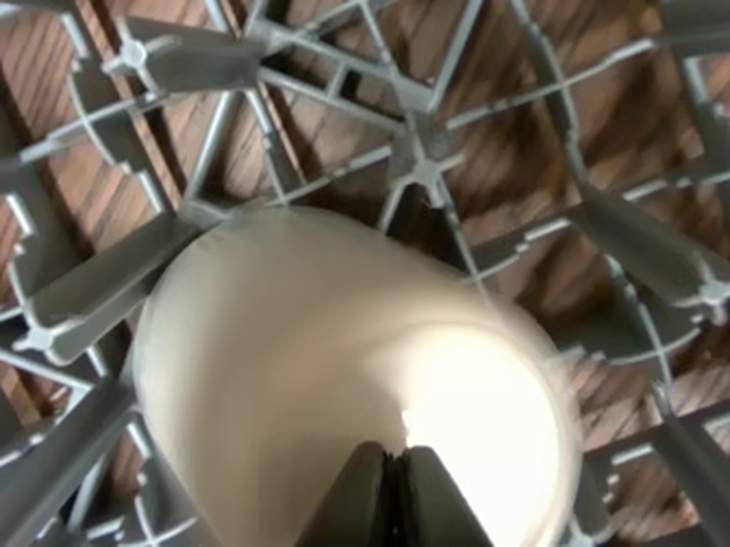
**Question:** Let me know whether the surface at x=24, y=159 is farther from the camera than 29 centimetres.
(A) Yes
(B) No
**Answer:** B

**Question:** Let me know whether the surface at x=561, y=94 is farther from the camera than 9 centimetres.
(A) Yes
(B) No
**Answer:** A

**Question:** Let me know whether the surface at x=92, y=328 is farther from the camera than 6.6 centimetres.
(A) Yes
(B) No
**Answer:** A

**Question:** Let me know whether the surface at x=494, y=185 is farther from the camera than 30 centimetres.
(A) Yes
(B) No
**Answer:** B

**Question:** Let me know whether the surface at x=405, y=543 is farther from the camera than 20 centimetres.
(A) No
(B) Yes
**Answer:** A

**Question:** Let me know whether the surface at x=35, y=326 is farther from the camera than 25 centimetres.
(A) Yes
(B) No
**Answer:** B

